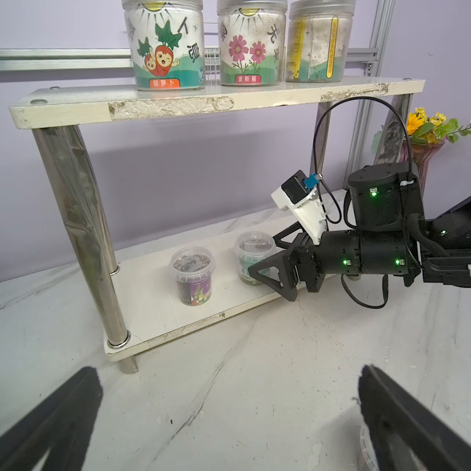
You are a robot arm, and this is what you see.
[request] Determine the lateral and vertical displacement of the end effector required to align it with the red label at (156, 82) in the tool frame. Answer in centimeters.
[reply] 8.1 to the left; 9.3 up
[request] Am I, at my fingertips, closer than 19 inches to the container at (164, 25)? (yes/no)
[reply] yes
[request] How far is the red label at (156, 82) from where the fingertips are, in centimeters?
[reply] 28.4
